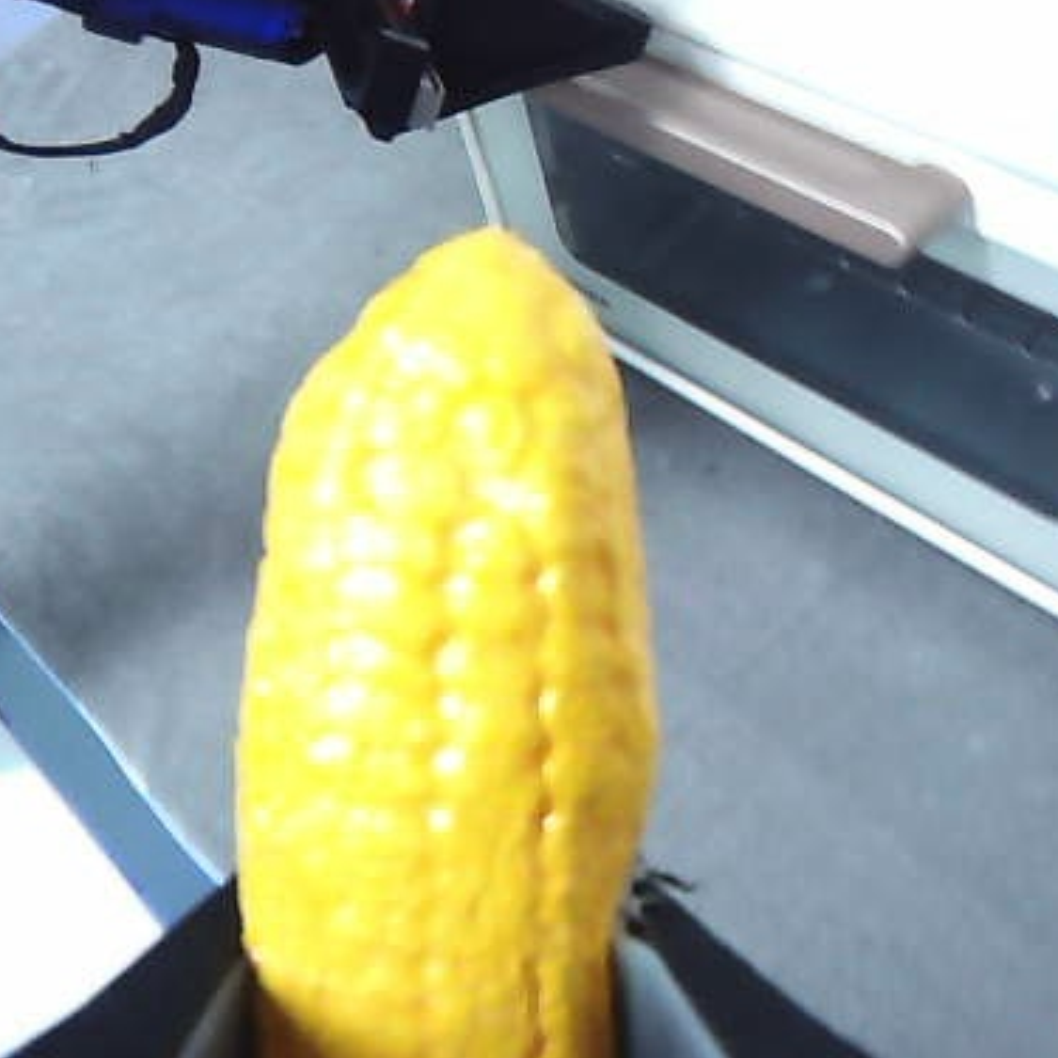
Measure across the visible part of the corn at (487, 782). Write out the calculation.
Real size ≈ 3.4 cm
Endpoints: (237, 775), (651, 787)
Size in pixels = √((651 - 237)² + (787 - 775)²) = 414 px
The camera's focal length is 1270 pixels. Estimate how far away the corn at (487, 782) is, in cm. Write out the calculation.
Distance from the camera = focal length · real size / size in pixels = 1270 · 3.4 / 414 = 10.4 cm
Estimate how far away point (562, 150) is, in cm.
43.7
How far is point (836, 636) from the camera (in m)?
0.47
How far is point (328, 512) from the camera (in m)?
0.10
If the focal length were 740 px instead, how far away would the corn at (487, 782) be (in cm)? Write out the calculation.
Distance from the camera = focal length · real size / size in pixels = 740 · 3.4 / 414 = 6.1 cm
